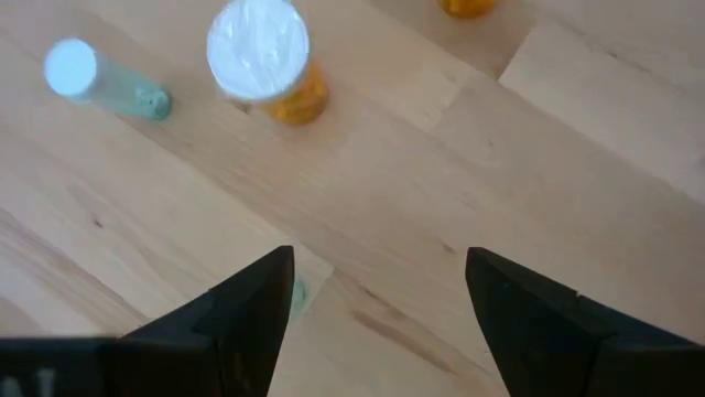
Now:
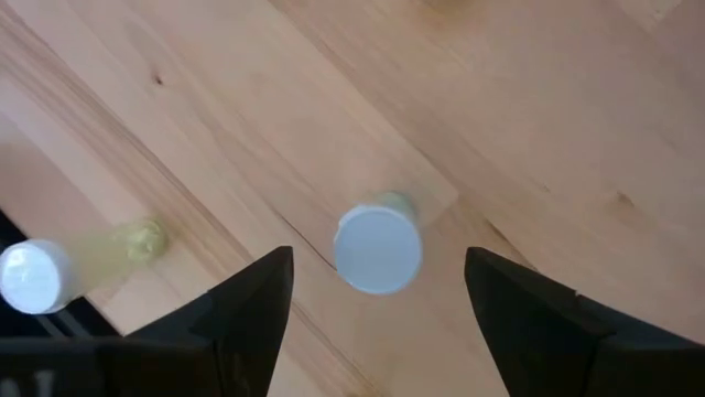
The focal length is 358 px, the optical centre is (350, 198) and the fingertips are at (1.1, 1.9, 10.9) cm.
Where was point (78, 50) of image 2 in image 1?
[32, 211]
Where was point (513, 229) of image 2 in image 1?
[379, 287]
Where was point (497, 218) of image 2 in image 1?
[368, 282]
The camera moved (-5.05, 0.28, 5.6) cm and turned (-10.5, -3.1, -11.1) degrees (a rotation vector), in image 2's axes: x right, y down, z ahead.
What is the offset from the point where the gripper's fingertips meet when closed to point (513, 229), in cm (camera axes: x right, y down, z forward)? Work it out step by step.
Same point in image 1: (379, 287)
Lens distortion: small
Without the rotation = (379, 287) rotated by (10.5, 3.1, 11.1) degrees = (386, 226)
Disparity in x = 386 - 513 = -127 px
Pixels from centre = 386 - 350 = 36 px
Depth = (focal length * move right - pixels from centre * move ahead) / disparity = (358 * (-5.05) - 36 * 5.6) / (-127) = (-1807.9 - 201.6) / (-127) = -2009.5 / (-127) = 15.8 cm
Right of the camera = (x - centre x) * depth / focal length = (513 - 350) * 15.8 / 358 = 7.2 cm
Down from the camera = (y - centre y) * depth / focal length = (229 - 198) * 15.8 / 358 = 1.4 cm
Offset = (right, down, depth) - fingertips = (7.2, 1.4, 15.8) - (1.1, 1.9, 10.9) = (6.1, -0.5, 4.9) cm
Between the fingers? no
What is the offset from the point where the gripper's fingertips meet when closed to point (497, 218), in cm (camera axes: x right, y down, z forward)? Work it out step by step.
Same point in image 1: (368, 282)
Lens distortion: small
Without the rotation = (368, 282) rotated by (10.5, 3.1, 11.1) degrees = (377, 219)
Disparity in x = 377 - 497 = -120 px
Pixels from centre = 377 - 350 = 27 px
Depth = (focal length * move right - pixels from centre * move ahead) / disparity = (358 * (-5.05) - 27 * 5.6) / (-120) = (-1807.9 - 151.2) / (-120) = -1959.1 / (-120) = 16.3 cm
Right of the camera = (x - centre x) * depth / focal length = (497 - 350) * 16.3 / 358 = 6.7 cm
Down from the camera = (y - centre y) * depth / focal length = (218 - 198) * 16.3 / 358 = 0.9 cm
Offset = (right, down, depth) - fingertips = (6.7, 0.9, 16.3) - (1.1, 1.9, 10.9) = (5.6, -1.0, 5.4) cm
Between the fingers? no
